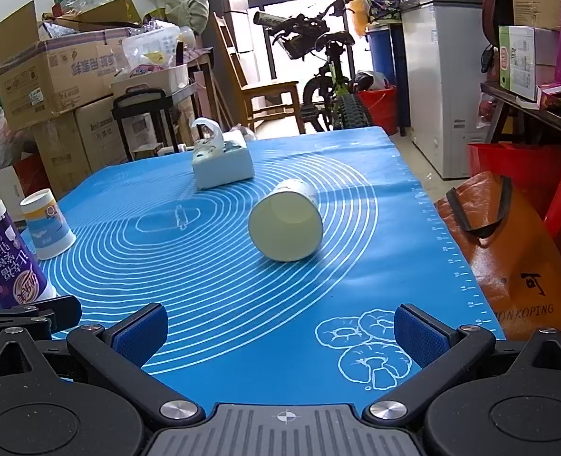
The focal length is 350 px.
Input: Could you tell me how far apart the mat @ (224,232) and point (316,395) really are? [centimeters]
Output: 24.2 cm
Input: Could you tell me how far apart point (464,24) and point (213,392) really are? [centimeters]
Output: 145.1 cm
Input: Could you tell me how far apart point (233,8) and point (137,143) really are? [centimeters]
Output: 162.1 cm
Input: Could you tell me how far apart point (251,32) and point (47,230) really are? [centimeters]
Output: 285.9 cm
